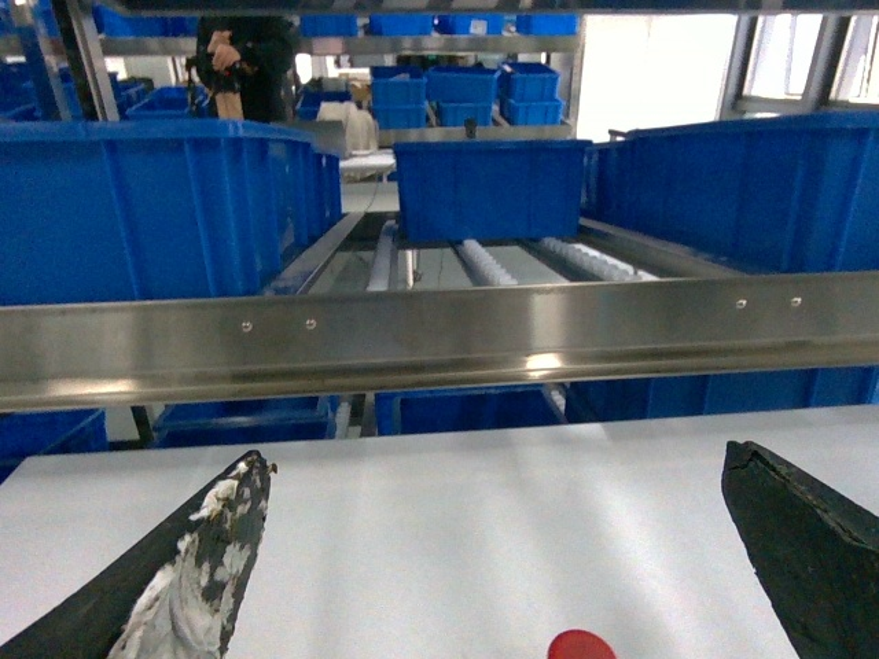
you're the gripper. is the red cap less than 55cm from your fingertips?
yes
